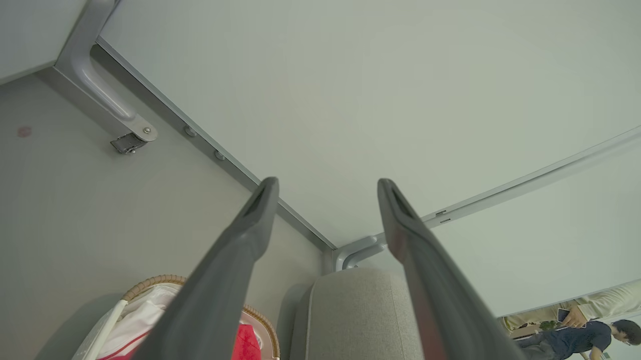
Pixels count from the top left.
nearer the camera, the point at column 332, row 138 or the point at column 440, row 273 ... the point at column 440, row 273
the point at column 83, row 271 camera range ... 38.0 cm
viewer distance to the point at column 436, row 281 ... 6.0 cm
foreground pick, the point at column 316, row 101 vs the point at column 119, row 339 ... the point at column 119, row 339
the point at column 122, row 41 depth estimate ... 50.9 cm
